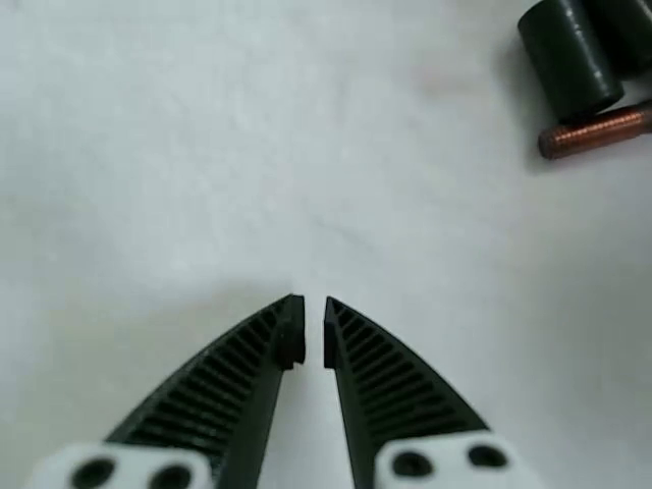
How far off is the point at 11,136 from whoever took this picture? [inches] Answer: about 6.1 inches
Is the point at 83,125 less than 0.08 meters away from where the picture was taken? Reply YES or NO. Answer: NO
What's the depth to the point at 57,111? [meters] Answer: about 0.156 meters
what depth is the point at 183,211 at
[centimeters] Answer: about 14.7 centimeters
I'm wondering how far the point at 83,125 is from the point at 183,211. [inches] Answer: about 1.8 inches
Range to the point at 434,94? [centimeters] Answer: about 14.8 centimeters
